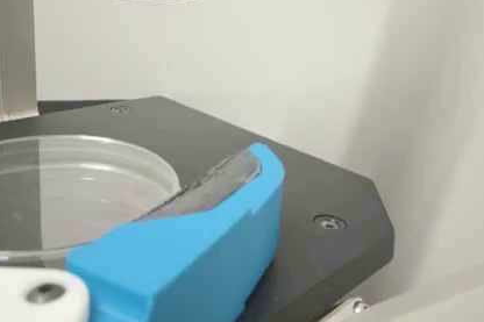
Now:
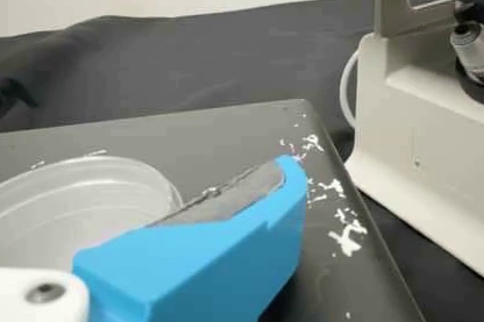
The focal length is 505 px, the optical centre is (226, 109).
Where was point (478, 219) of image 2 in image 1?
out of view
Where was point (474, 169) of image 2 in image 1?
out of view
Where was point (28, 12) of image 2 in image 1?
out of view
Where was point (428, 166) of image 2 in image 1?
out of view
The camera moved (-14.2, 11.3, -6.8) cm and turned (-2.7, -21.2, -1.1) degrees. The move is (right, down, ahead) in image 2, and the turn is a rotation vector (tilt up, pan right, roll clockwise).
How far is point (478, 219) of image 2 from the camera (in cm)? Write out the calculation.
In image 1: out of view, so can't triangulate
Depth by eye ~ 30.4 cm
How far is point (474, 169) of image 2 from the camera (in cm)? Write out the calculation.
In image 1: out of view, so can't triangulate
Depth by eye ~ 29.8 cm
